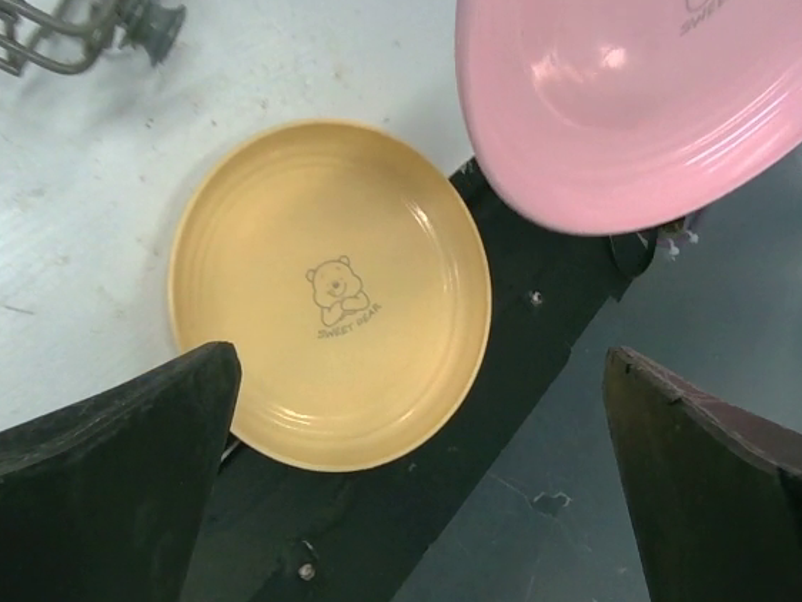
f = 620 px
<question>Where would you grab the pink plate at (664, 53), its right or left side, to pull it in toward the middle of the image?</question>
<answer>left</answer>
<question>Which side of centre would the pink plate at (664, 53) appear on in a copy of this photo wrongly mirrored left-to-right twice, right or left?</question>
<answer>right</answer>
